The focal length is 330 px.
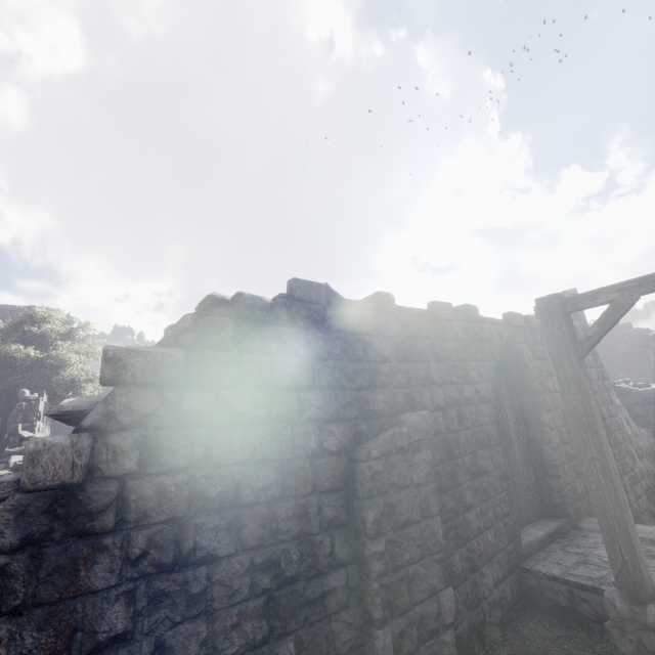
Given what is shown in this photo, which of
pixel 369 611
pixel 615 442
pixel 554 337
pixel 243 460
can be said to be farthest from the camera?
pixel 615 442

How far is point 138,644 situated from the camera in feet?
8.84

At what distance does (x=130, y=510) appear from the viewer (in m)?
2.90

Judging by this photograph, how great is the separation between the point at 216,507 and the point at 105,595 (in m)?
1.00

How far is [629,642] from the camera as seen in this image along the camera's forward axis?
3.51 m

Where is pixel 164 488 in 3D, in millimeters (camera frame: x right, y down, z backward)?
(-1536, 1517, -3082)

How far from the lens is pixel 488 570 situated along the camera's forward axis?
535 centimetres

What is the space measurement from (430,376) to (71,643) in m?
5.19

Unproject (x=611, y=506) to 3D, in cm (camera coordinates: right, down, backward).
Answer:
(332, 209, -383)

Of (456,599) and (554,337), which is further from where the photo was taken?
(456,599)

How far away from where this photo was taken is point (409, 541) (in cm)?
425

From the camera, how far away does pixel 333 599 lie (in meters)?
3.71

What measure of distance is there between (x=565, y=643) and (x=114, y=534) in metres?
6.34

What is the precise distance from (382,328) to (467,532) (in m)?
3.55

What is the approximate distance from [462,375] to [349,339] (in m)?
2.75

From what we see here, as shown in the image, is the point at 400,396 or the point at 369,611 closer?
the point at 369,611

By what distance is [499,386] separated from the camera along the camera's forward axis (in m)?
7.59

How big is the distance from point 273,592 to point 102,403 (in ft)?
8.39

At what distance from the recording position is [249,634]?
3154 millimetres

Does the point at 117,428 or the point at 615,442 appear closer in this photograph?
the point at 117,428

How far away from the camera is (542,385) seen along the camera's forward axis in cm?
816

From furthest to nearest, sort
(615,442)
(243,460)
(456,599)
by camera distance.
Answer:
(615,442), (456,599), (243,460)

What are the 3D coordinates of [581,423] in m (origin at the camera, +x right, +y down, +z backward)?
(3.19, 1.20, -4.11)
